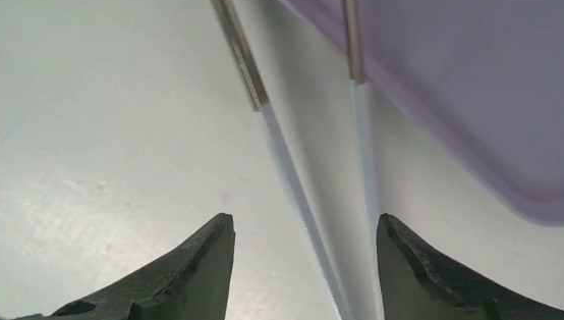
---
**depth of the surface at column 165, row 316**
0.077 meters

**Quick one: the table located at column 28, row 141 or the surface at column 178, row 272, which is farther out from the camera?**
the table located at column 28, row 141

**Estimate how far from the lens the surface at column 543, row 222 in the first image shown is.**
0.200 meters

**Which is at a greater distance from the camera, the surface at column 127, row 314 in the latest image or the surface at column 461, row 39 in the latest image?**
the surface at column 461, row 39 in the latest image

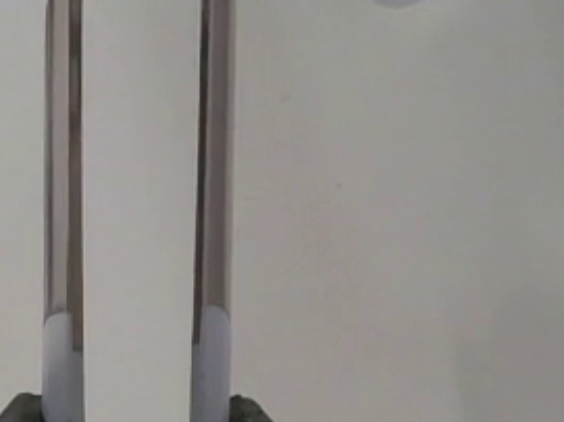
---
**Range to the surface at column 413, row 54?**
0.392 meters

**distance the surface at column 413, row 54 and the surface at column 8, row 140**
0.204 meters

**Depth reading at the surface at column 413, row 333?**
0.388 meters

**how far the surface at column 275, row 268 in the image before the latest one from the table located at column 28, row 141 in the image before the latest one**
0.125 meters

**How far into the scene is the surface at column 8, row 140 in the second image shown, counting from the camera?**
0.453 meters

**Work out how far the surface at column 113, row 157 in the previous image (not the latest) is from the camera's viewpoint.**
0.203 meters

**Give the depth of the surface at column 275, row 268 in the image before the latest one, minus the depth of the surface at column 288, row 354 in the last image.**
-0.192 meters

